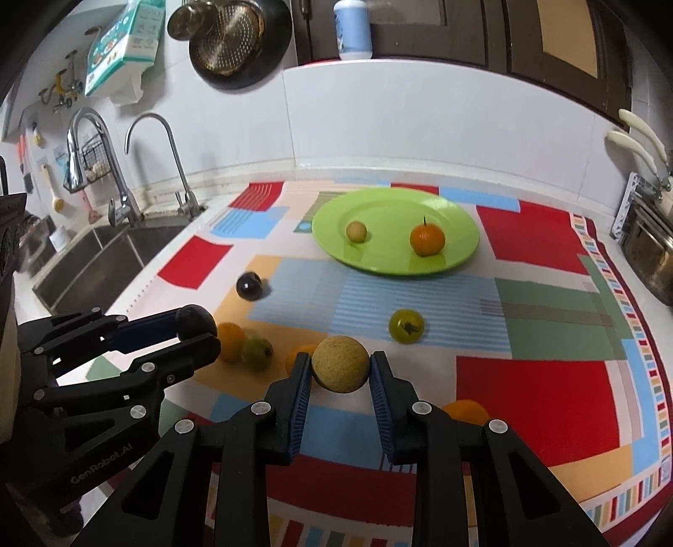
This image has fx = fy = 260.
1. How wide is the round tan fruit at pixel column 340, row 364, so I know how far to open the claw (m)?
0.025 meters.
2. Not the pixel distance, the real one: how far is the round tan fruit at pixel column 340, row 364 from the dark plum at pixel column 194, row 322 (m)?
0.082 meters.
